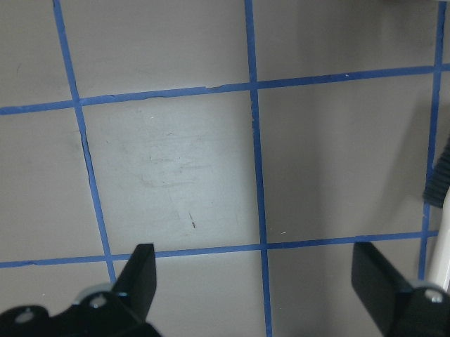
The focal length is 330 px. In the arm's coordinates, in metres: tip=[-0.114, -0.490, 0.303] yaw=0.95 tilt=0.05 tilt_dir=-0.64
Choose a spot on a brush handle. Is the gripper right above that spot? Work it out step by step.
Brush handle: at (439, 269)
Going straight down, the gripper lands at: (244, 140)
Offset right in the picture ≈ 0.284 m
Offset up in the picture ≈ -0.191 m
Picture right, in the arm's axes = (cos(yaw), sin(yaw)) = (cos(0.95), sin(0.95)) = (0.582, 0.813)
Picture up, in the arm's axes = (-sin(yaw), cos(yaw)) = (-0.813, 0.582)
Move = offset right × picture right + offset up × picture up = 0.284 × (0.582, 0.813) + (-0.191) × (-0.813, 0.582) = (0.321, 0.120) m
Target = tip + move = (-0.114, -0.490) + (0.321, 0.120) = (0.207, -0.370) m
Distance to move = √(0.321² + 0.120²) = 0.343 m
Lined up (within 0.02 m)? 0.343 ≥ 0.02, so no
